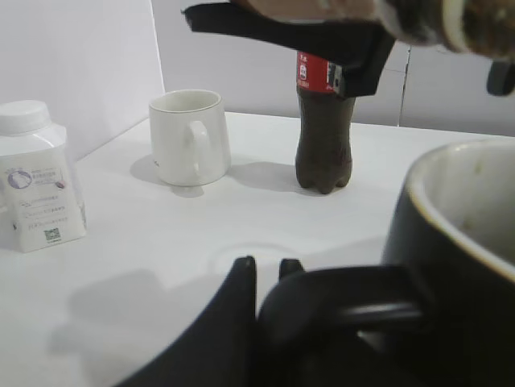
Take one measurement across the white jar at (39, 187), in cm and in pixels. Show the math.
Real size ≈ 12.5 cm
Edges: (18, 102), (53, 244)
Size in pixels = sqrt((53 - 18)^2 + (244 - 102)^2) = 146 px
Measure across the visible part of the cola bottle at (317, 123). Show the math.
Real size ≈ 4.8 cm
Edges: (301, 123), (349, 123)
Size in pixels = 349 - 301 = 48 px
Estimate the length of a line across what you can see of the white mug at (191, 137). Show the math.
Real size ≈ 8.5 cm
Edges: (152, 142), (227, 133)
Size in pixels = sqrt((227 - 152)^2 + (142 - 133)^2) = 76 px
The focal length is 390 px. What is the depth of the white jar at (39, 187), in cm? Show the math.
Distance = focal length * real size / size in pixels = 390 * 12.5 / 146 = 33.4 cm
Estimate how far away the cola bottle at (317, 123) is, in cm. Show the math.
Distance = focal length * real size / size in pixels = 390 * 4.8 / 48 = 39.0 cm
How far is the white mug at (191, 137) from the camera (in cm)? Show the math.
Distance = focal length * real size / size in pixels = 390 * 8.5 / 76 = 43.6 cm
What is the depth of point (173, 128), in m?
0.413
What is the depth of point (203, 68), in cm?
66.2
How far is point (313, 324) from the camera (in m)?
0.074
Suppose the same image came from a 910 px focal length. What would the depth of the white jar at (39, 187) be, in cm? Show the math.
Distance = focal length * real size / size in pixels = 910 * 12.5 / 146 = 77.9 cm
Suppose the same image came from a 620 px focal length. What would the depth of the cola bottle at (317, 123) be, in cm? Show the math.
Distance = focal length * real size / size in pixels = 620 * 4.8 / 48 = 62.0 cm
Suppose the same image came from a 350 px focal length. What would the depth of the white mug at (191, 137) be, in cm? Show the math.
Distance = focal length * real size / size in pixels = 350 * 8.5 / 76 = 39.1 cm
